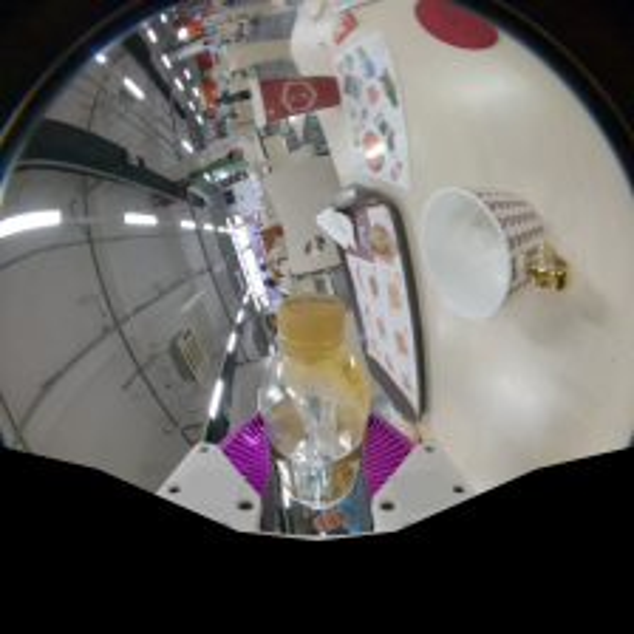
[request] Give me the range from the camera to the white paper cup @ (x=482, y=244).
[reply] around 0.15 m
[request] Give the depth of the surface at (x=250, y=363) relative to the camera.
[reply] around 7.35 m
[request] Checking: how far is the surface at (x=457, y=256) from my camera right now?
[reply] around 0.15 m
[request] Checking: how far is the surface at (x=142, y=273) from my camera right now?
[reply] around 3.98 m
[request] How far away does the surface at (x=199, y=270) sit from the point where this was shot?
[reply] around 6.60 m
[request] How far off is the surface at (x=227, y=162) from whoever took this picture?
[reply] around 5.24 m
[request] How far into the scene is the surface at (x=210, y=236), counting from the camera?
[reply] around 7.15 m
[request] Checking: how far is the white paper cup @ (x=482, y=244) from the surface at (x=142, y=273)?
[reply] around 5.35 m
